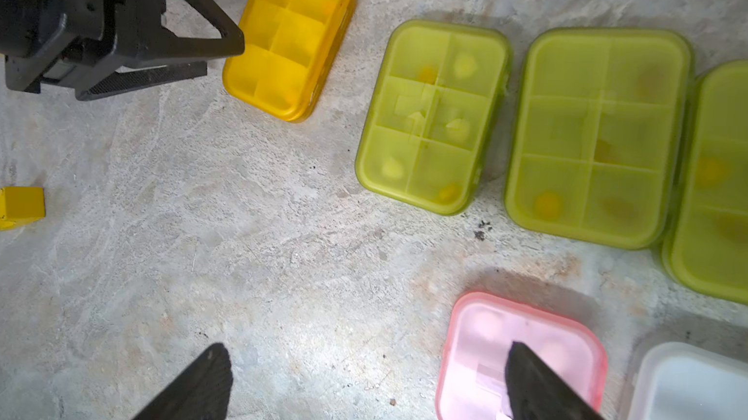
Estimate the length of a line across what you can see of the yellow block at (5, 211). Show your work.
Physical size ≈ 3.7 cm
Opposite edges: (3, 187), (7, 229)
Size in the image = √((7 − 3)² + (229 − 187)²) = 42 px
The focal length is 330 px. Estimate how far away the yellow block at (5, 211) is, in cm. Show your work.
Depth = focal length × physical size ÷ size in the image = 330 × 3.7 ÷ 42 = 29.1 cm
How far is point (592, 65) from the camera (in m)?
0.160
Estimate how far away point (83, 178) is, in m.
0.305
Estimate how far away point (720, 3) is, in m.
0.165
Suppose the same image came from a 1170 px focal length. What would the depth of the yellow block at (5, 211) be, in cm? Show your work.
Depth = focal length × physical size ÷ size in the image = 1170 × 3.7 ÷ 42 = 103.1 cm
